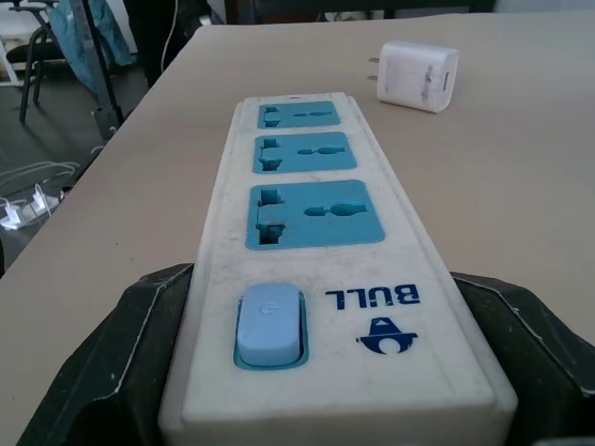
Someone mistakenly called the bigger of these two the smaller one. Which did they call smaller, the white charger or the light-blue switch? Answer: the white charger
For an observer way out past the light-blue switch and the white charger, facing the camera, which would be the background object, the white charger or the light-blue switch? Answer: the light-blue switch
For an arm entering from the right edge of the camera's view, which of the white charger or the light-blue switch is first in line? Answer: the white charger
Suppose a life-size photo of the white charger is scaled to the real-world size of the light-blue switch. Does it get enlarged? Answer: no
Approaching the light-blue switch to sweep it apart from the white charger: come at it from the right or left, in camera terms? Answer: right
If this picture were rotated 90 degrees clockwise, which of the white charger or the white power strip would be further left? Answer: the white power strip
